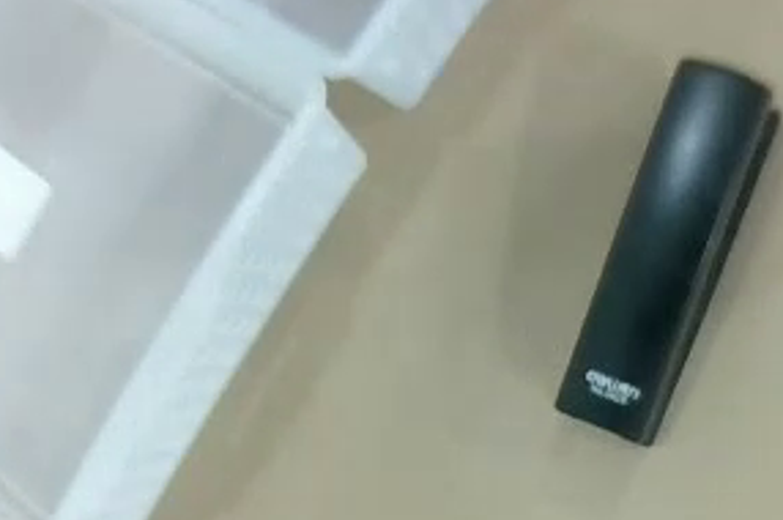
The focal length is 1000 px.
Operator: the stapler at (669, 253), width
Round it. Spell it out.
Robot: three centimetres
Operator: Longest visible extent of the stapler at (669, 253)? Round it. Spell it out.
Robot: eleven centimetres
